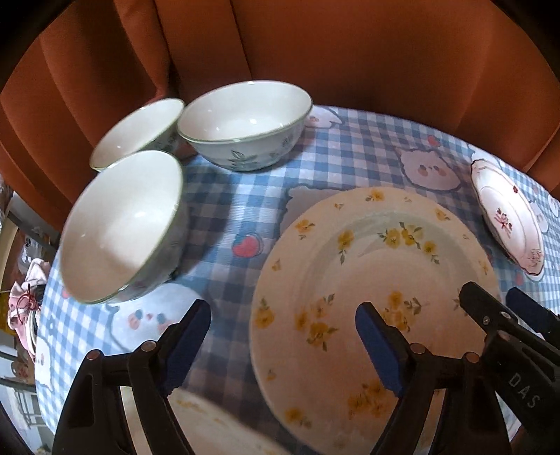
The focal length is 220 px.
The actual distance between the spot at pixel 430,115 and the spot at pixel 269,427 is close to 445 millimetres.
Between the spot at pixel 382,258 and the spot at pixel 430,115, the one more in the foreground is the spot at pixel 382,258.
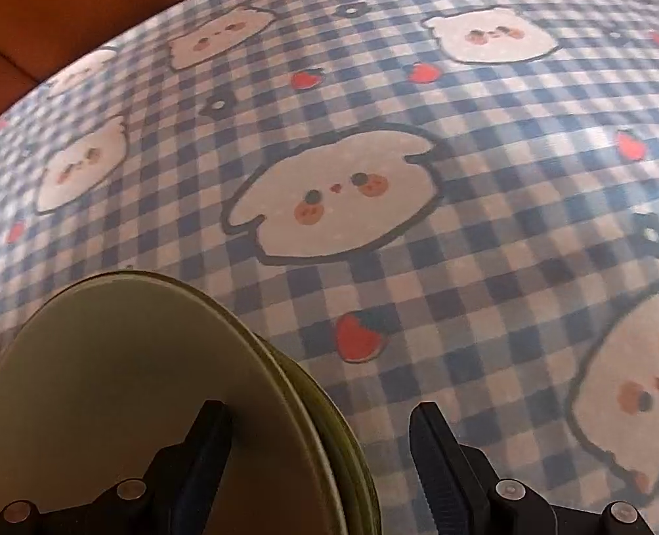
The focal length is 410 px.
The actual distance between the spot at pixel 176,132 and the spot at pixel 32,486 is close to 239 millimetres.
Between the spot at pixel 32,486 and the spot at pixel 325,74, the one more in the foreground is the spot at pixel 32,486.
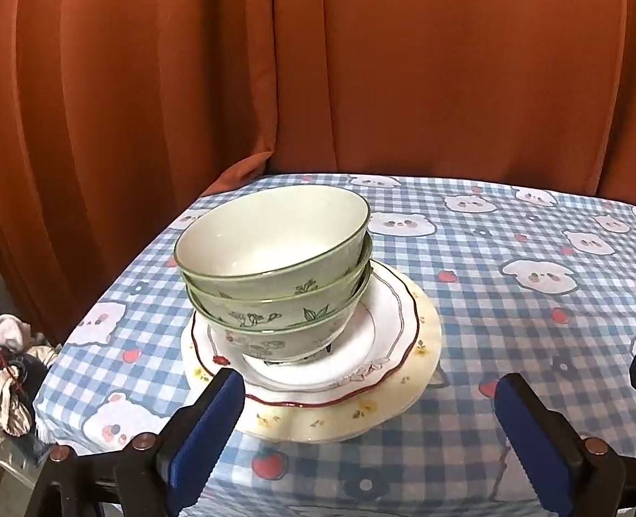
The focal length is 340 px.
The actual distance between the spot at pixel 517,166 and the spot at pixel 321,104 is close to 425 millimetres.
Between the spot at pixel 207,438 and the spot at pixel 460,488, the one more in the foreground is the spot at pixel 207,438.
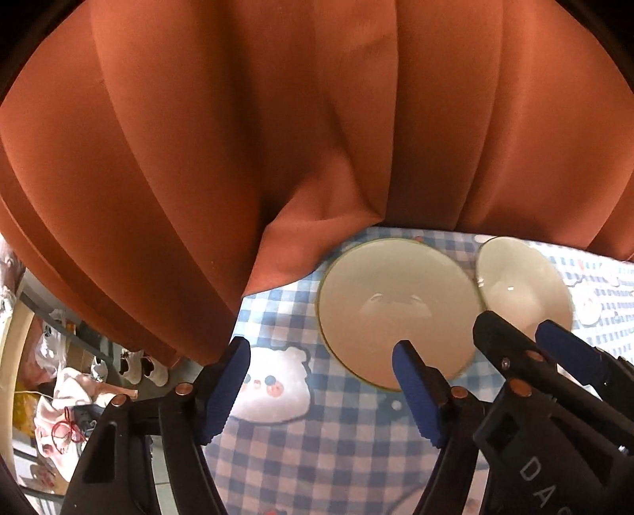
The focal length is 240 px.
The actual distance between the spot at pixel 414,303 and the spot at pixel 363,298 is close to 45 millimetres.
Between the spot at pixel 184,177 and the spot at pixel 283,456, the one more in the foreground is the spot at pixel 283,456.
